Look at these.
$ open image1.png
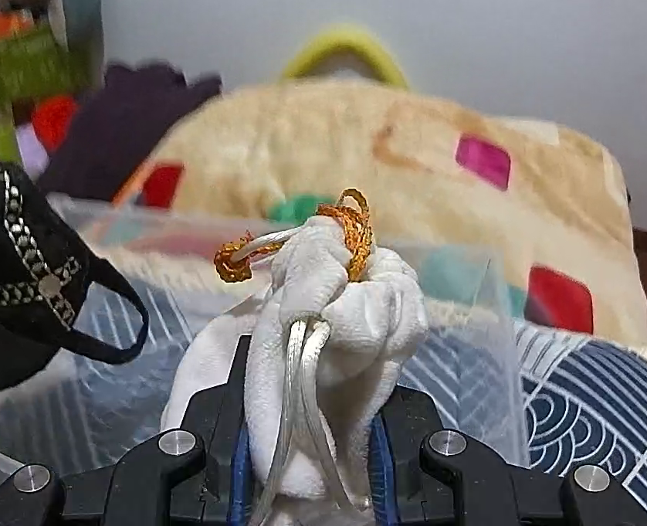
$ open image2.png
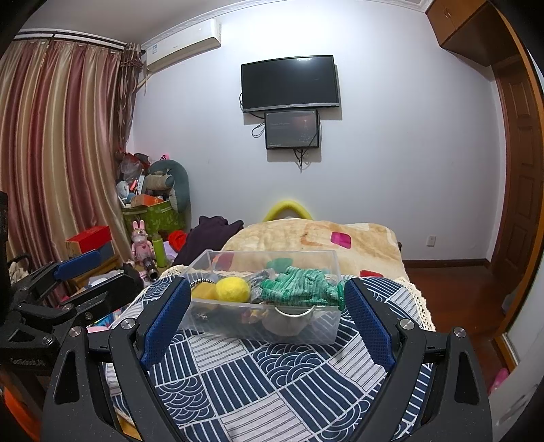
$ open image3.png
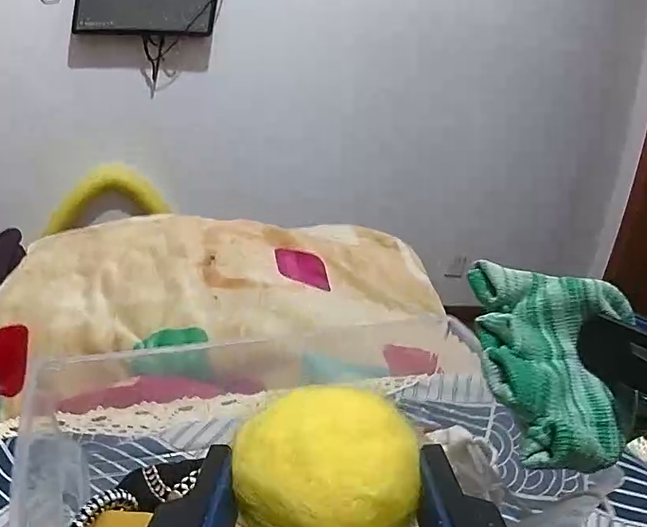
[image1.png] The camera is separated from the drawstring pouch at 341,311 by nine centimetres.
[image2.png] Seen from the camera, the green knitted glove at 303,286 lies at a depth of twenty-three centimetres.
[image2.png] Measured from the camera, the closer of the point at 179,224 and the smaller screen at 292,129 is the smaller screen at 292,129.
